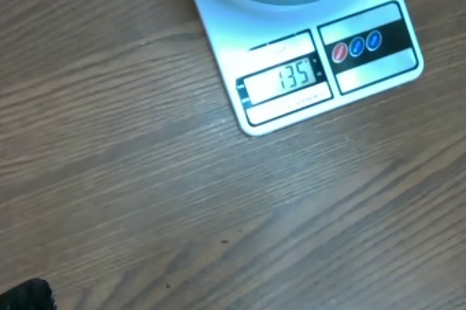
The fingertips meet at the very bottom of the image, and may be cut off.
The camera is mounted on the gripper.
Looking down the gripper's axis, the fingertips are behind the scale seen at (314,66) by 10.3 inches.
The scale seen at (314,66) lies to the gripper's right.
